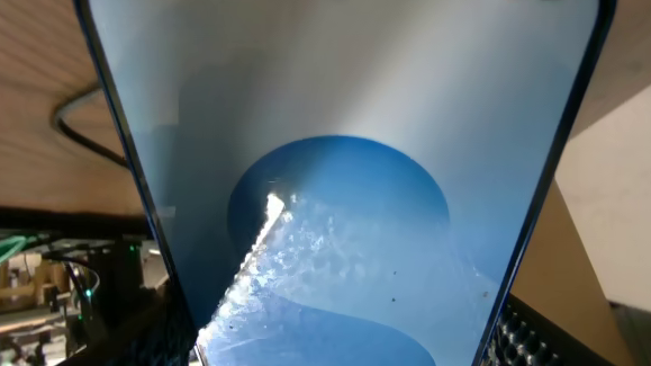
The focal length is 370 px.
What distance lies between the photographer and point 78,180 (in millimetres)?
337

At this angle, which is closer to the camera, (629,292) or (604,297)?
(629,292)

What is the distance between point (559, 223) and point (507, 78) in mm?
971

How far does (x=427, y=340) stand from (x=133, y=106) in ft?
0.272

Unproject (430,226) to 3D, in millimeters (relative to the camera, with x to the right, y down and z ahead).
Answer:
(21, 9, 74)

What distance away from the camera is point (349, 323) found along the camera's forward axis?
0.290 feet

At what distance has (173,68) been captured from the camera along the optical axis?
6.2 centimetres

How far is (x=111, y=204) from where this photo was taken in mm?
431

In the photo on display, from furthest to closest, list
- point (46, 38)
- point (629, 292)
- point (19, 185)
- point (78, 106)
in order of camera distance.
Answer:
point (629, 292), point (19, 185), point (78, 106), point (46, 38)

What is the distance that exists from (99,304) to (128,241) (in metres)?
0.089

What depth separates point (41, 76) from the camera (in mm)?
192

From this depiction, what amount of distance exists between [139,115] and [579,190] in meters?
0.932

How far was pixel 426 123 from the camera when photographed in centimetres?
6.4

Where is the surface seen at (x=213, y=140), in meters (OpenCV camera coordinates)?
(-0.021, -0.008, 0.068)

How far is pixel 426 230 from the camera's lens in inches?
2.91

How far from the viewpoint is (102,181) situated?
35.5cm

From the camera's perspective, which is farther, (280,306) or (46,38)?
(46,38)

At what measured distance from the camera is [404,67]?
5.9cm

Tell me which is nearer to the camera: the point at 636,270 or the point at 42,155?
the point at 42,155

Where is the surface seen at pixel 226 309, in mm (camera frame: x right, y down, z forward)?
(-24, 30, 88)

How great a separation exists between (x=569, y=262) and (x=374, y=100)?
0.980 meters

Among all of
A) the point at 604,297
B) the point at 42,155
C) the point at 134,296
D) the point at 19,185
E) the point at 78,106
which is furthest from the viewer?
the point at 604,297

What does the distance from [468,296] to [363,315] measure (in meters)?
0.025
